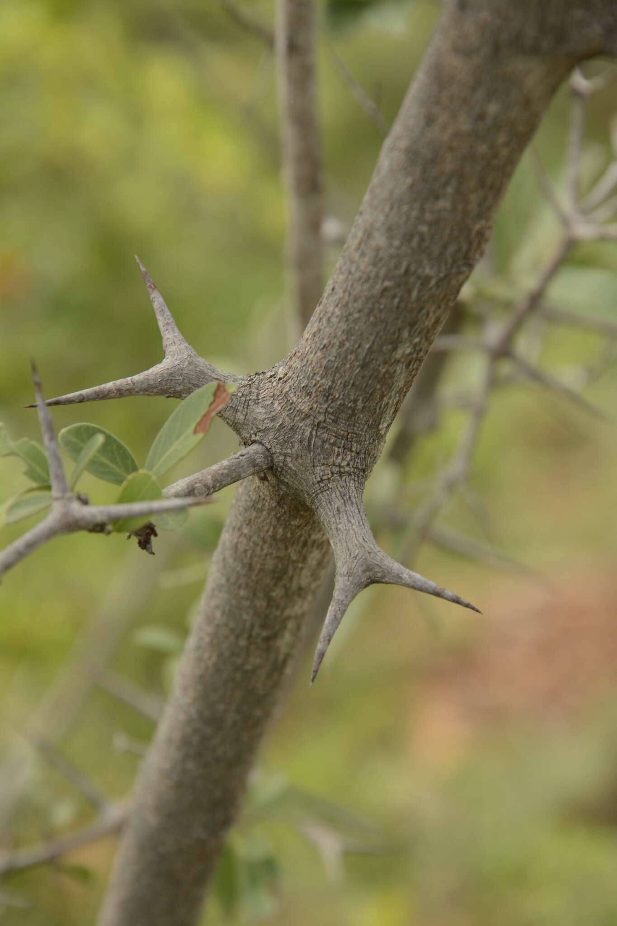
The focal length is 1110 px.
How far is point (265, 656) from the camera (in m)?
0.370
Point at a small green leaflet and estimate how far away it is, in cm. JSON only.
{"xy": [180, 431], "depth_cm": 28.8}
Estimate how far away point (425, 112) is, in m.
0.262
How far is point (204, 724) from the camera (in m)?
0.393
